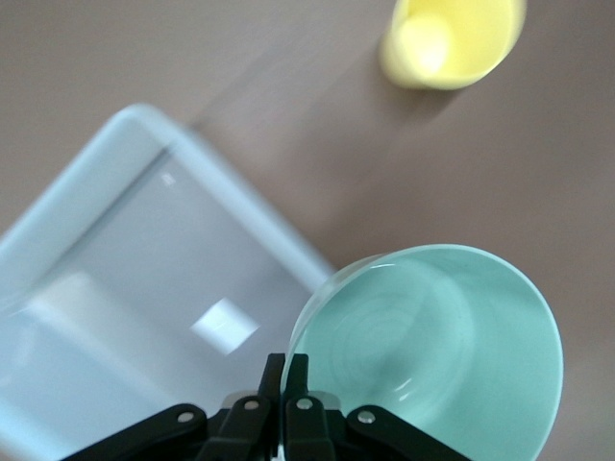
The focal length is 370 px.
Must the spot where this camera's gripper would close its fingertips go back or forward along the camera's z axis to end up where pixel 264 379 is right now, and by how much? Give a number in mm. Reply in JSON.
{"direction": "back", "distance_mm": 27}

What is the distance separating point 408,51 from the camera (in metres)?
0.30

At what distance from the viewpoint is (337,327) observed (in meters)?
0.19

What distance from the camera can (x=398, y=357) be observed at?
19.6 centimetres

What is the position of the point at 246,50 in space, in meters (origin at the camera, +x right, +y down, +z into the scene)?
(-0.052, -0.149, 0.299)

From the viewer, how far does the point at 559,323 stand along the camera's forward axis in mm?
380

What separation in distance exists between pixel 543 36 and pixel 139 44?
0.33 m

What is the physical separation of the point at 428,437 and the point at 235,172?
0.870 ft

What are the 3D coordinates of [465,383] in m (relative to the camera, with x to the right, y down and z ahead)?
(0.081, 0.078, 0.193)

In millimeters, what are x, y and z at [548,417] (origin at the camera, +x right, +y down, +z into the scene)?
(104, 80, 161)

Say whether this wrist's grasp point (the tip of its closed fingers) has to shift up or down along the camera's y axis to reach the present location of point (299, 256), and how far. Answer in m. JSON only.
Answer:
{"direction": "up", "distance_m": 0.042}

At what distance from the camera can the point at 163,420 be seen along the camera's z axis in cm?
10.7

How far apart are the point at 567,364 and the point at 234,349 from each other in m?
0.35

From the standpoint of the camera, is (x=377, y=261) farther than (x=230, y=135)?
No

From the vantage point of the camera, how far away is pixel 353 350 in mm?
193

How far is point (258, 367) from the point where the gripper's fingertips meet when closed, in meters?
0.22

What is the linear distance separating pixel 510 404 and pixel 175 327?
28.9cm

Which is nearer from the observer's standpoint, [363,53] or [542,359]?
[542,359]

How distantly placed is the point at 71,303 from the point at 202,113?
21.4 centimetres

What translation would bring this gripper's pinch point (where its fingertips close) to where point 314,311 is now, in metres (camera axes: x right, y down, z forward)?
(0.012, -0.032, -0.016)

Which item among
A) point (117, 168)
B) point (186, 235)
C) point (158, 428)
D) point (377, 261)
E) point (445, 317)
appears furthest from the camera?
point (186, 235)

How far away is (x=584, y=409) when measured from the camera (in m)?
0.41

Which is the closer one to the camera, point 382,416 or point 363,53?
point 382,416

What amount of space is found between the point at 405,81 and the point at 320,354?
0.23 meters

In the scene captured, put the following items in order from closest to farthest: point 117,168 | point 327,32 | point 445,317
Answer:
point 445,317 < point 117,168 < point 327,32

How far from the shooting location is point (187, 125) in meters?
0.31

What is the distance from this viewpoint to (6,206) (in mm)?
320
